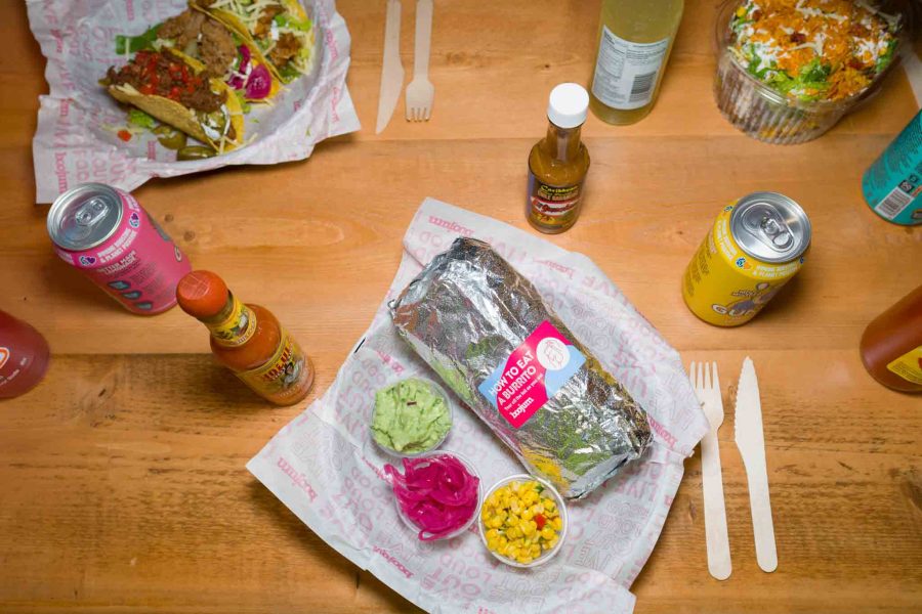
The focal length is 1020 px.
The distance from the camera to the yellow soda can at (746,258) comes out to 70.9 cm.
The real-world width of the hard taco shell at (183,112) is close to 6.0 cm.
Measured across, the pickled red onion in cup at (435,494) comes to 7.6 cm.
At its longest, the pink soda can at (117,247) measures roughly 11.4 cm.
